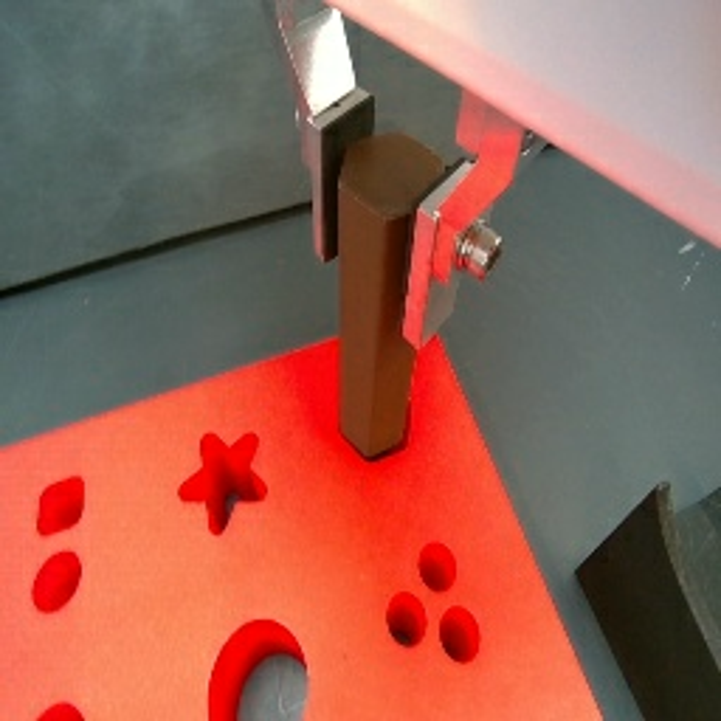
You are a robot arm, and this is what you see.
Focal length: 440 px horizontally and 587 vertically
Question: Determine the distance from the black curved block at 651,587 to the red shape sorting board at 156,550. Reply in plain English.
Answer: As the crow flies, the black curved block at 651,587 to the red shape sorting board at 156,550 is 7.8 in.

